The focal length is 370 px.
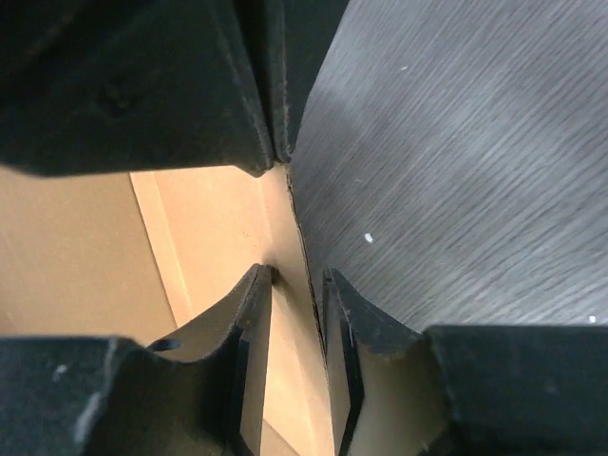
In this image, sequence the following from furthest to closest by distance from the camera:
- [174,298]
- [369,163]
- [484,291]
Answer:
[174,298]
[369,163]
[484,291]

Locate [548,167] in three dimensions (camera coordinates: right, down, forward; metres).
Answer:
(0.092, -0.024, 0.140)

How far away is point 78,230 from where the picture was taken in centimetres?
21.6

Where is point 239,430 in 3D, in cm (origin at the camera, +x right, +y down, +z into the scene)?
(-1.3, 4.0, 7.3)

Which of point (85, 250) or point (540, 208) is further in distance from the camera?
point (85, 250)

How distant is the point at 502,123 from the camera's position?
5.80 inches

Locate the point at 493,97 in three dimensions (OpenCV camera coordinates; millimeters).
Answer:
(75, -53, 148)

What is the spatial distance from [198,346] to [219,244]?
0.116m

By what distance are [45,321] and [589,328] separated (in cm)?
25.2

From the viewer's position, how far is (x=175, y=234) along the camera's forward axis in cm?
22.2

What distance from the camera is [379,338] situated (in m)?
0.077

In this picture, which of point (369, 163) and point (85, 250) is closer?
point (369, 163)

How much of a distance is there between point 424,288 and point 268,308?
0.084 metres

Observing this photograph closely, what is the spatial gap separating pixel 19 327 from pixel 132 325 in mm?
67

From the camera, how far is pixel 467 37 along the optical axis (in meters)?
0.150

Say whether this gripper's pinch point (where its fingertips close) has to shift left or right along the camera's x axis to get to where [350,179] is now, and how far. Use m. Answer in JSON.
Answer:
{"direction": "right", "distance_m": 0.027}

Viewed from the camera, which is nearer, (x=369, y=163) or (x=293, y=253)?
(x=293, y=253)

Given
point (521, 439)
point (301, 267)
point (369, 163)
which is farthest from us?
point (369, 163)

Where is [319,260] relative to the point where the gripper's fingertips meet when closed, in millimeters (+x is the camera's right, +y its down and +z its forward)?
(12, -1, 65)

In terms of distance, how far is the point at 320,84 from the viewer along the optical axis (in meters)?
0.195

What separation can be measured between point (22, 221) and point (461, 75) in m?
0.225

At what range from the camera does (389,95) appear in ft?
0.570

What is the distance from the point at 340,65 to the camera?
0.187 m

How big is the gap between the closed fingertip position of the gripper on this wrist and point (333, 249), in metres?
0.061

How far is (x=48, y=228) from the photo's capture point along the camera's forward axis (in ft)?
0.668

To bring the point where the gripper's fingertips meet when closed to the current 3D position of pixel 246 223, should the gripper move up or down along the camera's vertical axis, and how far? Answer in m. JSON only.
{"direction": "up", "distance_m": 0.021}

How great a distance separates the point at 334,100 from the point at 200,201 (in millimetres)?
85
